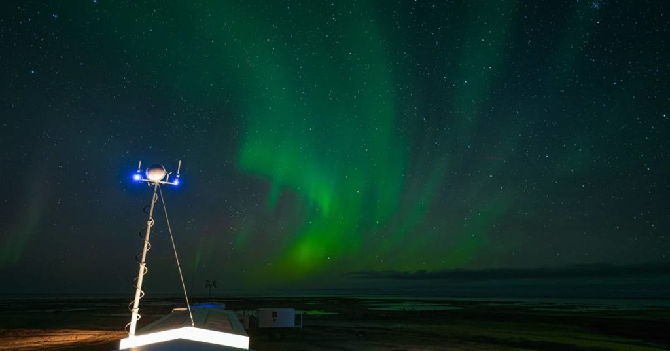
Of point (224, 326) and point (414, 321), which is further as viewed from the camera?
point (414, 321)

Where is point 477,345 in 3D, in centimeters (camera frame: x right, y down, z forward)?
(1136, 1349, 2969)

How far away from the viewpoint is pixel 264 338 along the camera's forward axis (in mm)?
30797

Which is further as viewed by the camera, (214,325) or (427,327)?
(427,327)

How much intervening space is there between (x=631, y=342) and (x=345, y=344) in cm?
2756

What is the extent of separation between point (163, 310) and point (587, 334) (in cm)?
6991

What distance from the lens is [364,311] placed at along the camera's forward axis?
74.8m

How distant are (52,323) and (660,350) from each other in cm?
6567

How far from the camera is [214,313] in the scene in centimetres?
1650

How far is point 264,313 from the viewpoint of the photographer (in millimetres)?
29266

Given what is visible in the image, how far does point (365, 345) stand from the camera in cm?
2831

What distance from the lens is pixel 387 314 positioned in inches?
2672

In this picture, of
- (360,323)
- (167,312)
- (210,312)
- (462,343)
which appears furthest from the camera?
(167,312)

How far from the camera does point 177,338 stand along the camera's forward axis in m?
8.06

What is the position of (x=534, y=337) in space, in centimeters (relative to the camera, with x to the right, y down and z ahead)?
(1914, 1556, 3591)

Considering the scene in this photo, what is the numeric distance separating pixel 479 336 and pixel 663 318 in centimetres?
5348

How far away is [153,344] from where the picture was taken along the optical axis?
6.96 meters

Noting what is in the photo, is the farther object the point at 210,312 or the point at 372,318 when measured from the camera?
the point at 372,318

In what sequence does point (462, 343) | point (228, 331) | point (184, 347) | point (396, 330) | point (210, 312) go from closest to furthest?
point (184, 347) < point (228, 331) < point (210, 312) < point (462, 343) < point (396, 330)

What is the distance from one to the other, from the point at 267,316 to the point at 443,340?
15237mm

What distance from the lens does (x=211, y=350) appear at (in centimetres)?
730

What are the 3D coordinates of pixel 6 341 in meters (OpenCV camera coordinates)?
(-26.55, 13.42, 30.23)

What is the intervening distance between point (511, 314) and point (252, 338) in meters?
61.0
